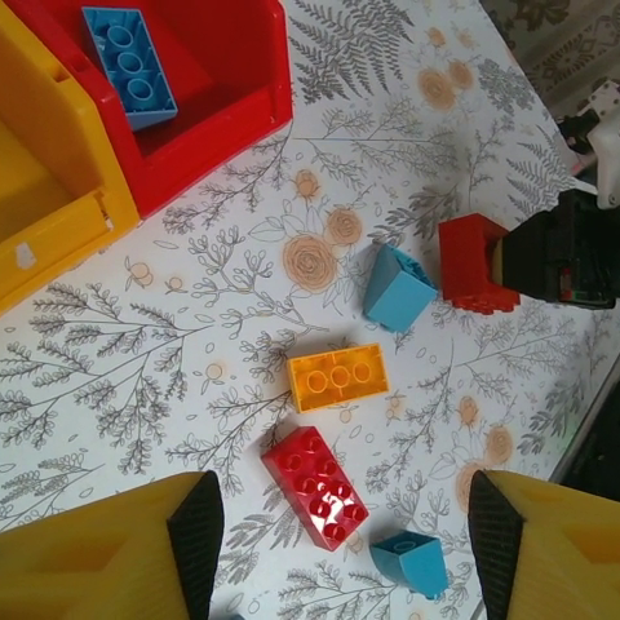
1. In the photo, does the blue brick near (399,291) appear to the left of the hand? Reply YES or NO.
NO.
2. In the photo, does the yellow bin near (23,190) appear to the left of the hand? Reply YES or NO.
YES.
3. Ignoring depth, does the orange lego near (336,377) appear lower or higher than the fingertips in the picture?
The orange lego near (336,377) is higher in the picture.
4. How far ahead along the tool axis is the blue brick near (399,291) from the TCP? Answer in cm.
About 23.2 cm, forward only.
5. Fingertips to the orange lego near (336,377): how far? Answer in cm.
roughly 21.3 cm
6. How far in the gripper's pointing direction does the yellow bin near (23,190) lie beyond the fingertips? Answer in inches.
Something like 7.3 in.
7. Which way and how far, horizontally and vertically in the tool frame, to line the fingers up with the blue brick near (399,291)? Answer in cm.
Go 3.9 cm right and 6.0 cm down.
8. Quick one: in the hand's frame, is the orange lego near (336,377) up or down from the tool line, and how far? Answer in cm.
The gripper should go 9.9 cm down.
